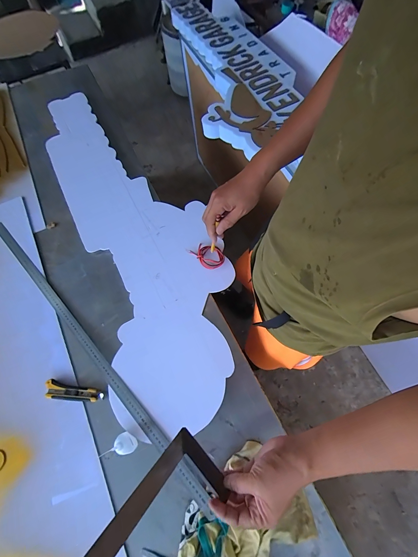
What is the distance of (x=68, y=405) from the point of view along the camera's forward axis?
0.624m

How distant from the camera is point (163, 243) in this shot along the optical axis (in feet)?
2.606

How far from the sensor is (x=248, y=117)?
93.7 cm

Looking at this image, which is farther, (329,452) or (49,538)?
(49,538)

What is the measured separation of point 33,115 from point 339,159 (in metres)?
1.410

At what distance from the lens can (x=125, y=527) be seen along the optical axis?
29.1 centimetres

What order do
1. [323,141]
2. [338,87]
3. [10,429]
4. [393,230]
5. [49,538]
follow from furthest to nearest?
[10,429] > [49,538] > [323,141] > [338,87] > [393,230]

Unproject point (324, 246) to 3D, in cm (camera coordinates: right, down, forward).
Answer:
(13.0, -3.6, 29.3)

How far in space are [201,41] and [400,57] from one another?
1393 mm

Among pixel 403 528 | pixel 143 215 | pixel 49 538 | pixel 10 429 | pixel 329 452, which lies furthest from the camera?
pixel 403 528

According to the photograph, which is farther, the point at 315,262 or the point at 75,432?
the point at 75,432

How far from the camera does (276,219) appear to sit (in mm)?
439

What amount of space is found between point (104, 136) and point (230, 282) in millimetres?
752

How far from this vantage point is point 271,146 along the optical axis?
0.452 meters

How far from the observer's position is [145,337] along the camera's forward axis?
2.212 ft

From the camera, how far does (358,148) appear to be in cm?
23.4

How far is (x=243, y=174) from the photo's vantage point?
0.469 meters

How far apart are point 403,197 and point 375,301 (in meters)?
0.095

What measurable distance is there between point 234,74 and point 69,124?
0.690m

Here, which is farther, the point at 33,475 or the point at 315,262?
the point at 33,475

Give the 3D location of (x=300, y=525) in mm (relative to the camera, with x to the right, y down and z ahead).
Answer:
(180, 484, 508)

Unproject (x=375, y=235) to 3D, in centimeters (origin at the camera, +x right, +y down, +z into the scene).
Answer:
(14.0, -3.6, 21.8)

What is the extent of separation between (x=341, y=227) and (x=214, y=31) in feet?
4.768
